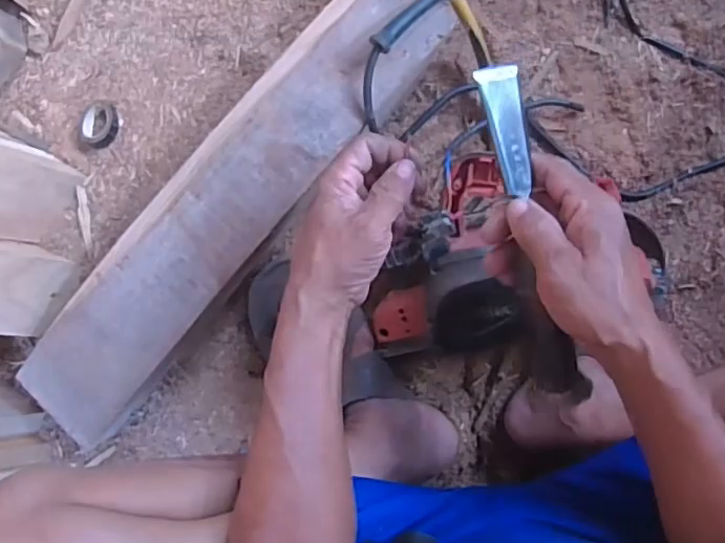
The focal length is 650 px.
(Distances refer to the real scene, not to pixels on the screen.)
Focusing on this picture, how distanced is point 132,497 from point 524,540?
28.3 centimetres

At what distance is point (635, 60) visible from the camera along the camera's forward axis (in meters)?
0.617

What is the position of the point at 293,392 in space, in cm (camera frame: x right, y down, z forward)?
(-4.7, 8.2, 43.2)

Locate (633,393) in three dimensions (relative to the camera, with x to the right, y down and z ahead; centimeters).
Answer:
(16.5, 7.7, 36.8)

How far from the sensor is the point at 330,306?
44.2 cm

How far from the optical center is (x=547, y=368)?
1.416 feet

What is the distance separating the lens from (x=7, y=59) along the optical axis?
0.649 meters

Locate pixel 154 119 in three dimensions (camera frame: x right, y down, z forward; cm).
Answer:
(-21.9, -15.7, 64.3)

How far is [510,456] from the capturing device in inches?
25.58

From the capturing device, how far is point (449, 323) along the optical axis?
21.29 inches

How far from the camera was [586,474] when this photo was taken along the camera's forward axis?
51.2cm

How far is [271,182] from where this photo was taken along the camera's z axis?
1.847ft

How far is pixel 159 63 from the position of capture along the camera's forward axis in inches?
25.64

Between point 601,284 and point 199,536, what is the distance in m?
0.321
